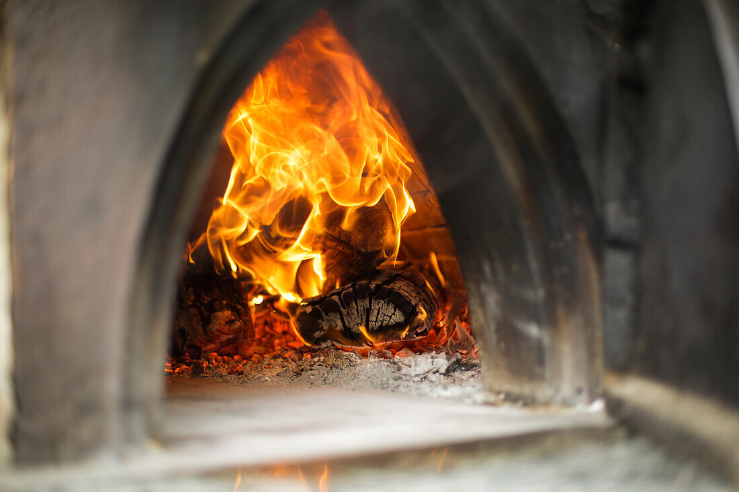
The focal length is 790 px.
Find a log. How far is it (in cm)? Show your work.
Pixel: (371, 309)
Opposite edges: (297, 324), (437, 296)
Apparent size = sqrt((437 - 297)^2 + (324 - 296)^2) = 143 px
True size ≈ 17.0 cm
Distance = focal length * true size / apparent size = 790 * 17.0 / 143 = 93.9 cm
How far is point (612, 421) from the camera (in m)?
0.630
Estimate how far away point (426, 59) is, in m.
0.652
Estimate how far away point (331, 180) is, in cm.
98.1
